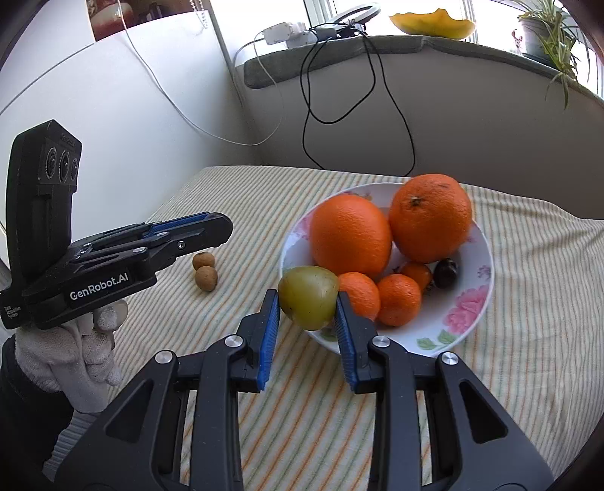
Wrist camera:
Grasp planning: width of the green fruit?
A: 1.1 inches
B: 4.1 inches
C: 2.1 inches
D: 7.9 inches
A
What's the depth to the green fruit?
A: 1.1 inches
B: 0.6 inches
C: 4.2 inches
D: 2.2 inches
C
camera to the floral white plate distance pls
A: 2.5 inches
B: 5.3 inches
B
